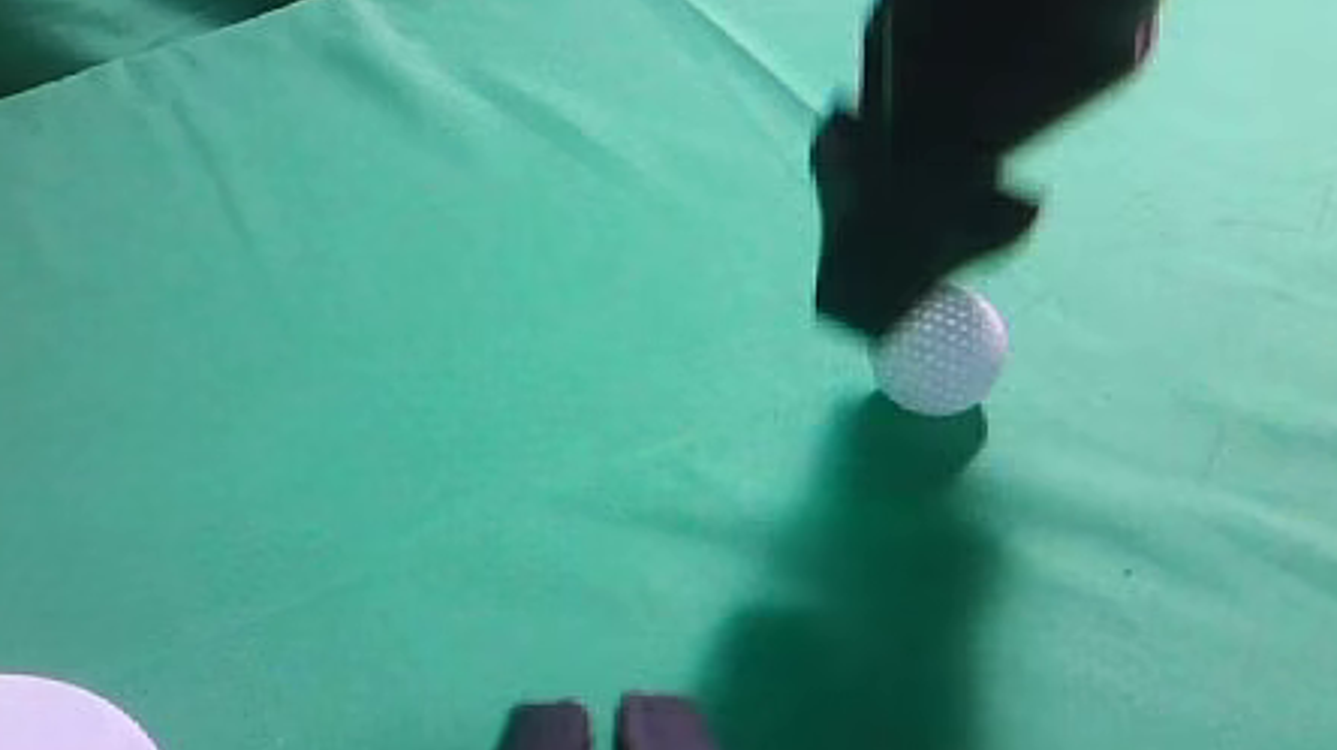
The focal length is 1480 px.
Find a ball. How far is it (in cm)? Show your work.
Pixel: (938, 359)
Opposite edges: (895, 401), (996, 311)
Size in pixels = √((996 − 895)² + (401 − 311)²) = 135 px
True size ≈ 4.0 cm
Distance from the camera = focal length × true size ÷ size in pixels = 1480 × 4.0 ÷ 135 = 43.9 cm
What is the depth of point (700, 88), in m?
0.617
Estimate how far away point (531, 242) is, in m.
0.553
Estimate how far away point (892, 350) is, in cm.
44.4
